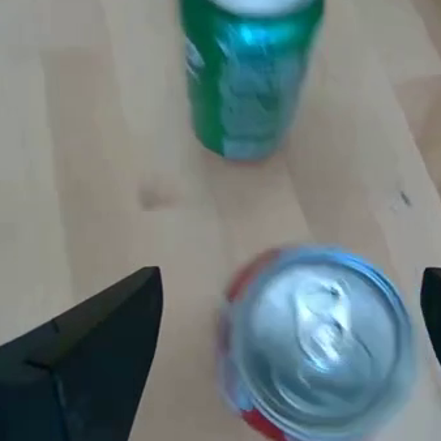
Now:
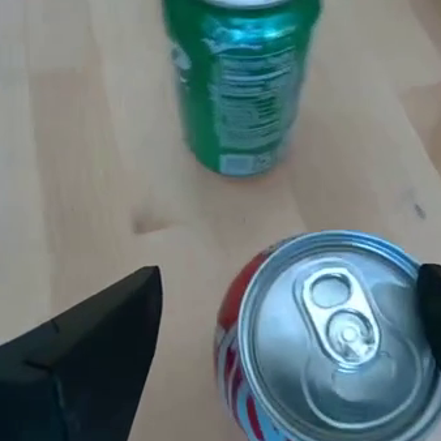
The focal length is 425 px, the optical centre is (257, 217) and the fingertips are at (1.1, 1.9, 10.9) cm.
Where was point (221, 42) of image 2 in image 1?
[231, 45]
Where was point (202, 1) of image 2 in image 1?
[217, 8]
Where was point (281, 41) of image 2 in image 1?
[287, 47]
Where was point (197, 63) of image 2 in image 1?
[208, 61]
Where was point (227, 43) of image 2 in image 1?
[237, 46]
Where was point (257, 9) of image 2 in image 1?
[267, 18]
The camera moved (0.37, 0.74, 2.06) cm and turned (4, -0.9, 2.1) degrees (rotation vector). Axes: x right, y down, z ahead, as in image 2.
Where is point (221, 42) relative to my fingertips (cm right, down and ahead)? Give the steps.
In image 1: (231, 45)
Lens distortion: small
Without the rotation = (231, 45) rotated by (-4, 0.9, -2.1) degrees = (233, 80)
Shift in y = 80 - 42 = 38 px
Pixels from centre = 80 - 217 = -137 px
Depth = (focal length * move down - pixels from centre * move ahead) / shift = (425 * 0.74 - (-137) * 2.06) / 38 = (314.5 - (-282.22)) / 38 = 596.72 / 38 = 15.7 cm
Right of the camera = (x - centre x) * depth / focal length = (221 - 257) * 15.7 / 425 = -1.3 cm
Down from the camera = (y - centre y) * depth / focal length = (42 - 217) * 15.7 / 425 = -6.5 cm
Offset = (right, down, depth) - fingertips = (-1.3, -6.5, 15.7) - (1.1, 1.9, 10.9) = (-2.4, -8.4, 4.8) cm
Between the fingers? no
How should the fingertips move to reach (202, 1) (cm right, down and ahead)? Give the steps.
In image 1: (217, 8)
Lens distortion: small
Without the rotation = (217, 8) rotated by (-4, 0.9, -2.1) degrees = (218, 45)
Shift in y = 45 - 1 = 44 px
Pixels from centre = 45 - 217 = -172 px
Depth = (focal length * move down - pixels from centre * move ahead) / shift = (425 * 0.74 - (-172) * 2.06) / 44 = (314.5 - (-354.32)) / 44 = 668.82 / 44 = 15.2 cm
Right of the camera = (x - centre x) * depth / focal length = (202 - 257) * 15.2 / 425 = -2.0 cm
Down from the camera = (y - centre y) * depth / focal length = (1 - 217) * 15.2 / 425 = -7.7 cm
Offset = (right, down, depth) - fingertips = (-2.0, -7.7, 15.2) - (1.1, 1.9, 10.9) = (-3.1, -9.6, 4.3) cm
Between the fingers? no
